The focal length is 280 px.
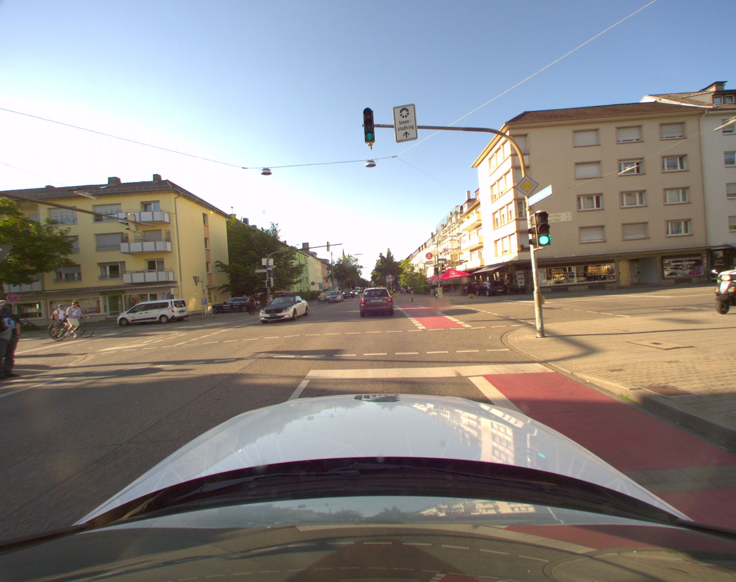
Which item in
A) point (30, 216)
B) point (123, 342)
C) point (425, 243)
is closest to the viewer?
point (123, 342)

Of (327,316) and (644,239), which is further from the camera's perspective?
(644,239)

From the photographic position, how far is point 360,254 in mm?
52046

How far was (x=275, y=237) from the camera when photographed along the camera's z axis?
32098 millimetres

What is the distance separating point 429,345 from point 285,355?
346cm

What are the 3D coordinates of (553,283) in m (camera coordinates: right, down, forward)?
(15.53, -0.50, 23.73)

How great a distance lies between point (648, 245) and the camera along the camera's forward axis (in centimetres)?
2376

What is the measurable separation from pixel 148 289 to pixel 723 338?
3560 centimetres

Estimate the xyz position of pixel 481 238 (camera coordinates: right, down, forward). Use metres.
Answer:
(13.18, -6.19, 33.63)

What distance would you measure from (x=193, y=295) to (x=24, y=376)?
78.5 ft

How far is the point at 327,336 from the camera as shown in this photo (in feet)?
28.4

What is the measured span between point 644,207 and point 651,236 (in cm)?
262

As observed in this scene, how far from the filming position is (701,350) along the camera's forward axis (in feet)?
15.9

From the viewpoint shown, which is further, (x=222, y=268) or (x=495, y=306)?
(x=222, y=268)

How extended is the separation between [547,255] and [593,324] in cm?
1829

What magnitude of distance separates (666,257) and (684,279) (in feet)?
8.45

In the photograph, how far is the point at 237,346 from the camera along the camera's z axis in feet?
26.4

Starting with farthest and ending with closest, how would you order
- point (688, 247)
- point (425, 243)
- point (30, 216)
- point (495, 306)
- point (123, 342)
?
1. point (425, 243)
2. point (30, 216)
3. point (688, 247)
4. point (495, 306)
5. point (123, 342)

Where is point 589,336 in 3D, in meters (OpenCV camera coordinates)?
(5.20, 1.12, 6.63)

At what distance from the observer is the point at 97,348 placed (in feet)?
35.5

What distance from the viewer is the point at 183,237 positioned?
90.9ft

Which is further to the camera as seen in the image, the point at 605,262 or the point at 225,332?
the point at 605,262

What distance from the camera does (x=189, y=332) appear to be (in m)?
13.1
